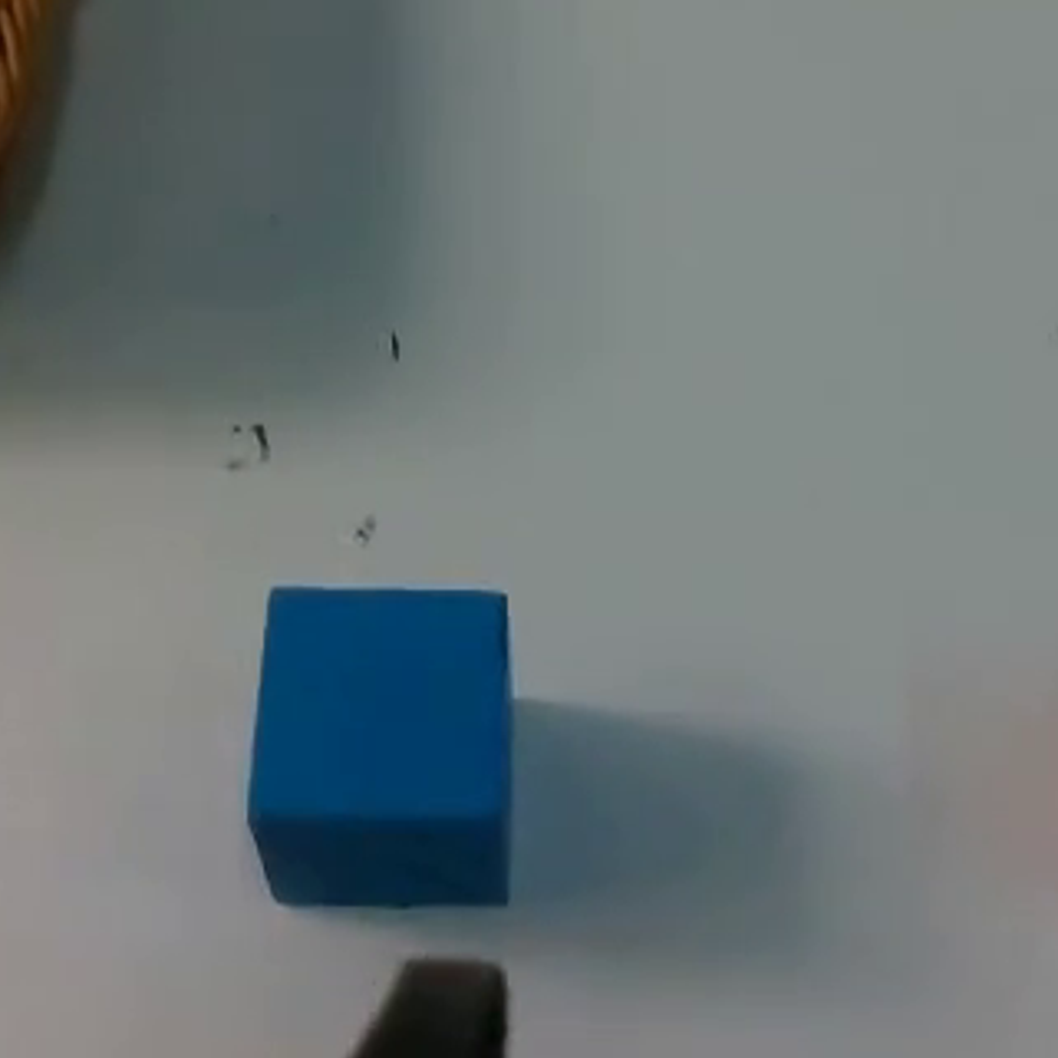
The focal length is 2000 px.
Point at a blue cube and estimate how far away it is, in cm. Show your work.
Pixel: (383, 693)
Opposite edges: (379, 591), (379, 904)
Apparent size = 904 − 591 = 313 px
Actual size ≈ 6.7 cm
Distance = focal length × actual size ÷ apparent size = 2000 × 6.7 ÷ 313 = 42.8 cm
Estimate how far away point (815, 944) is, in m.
0.424
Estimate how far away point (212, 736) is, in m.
0.450
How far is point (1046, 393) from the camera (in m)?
0.498
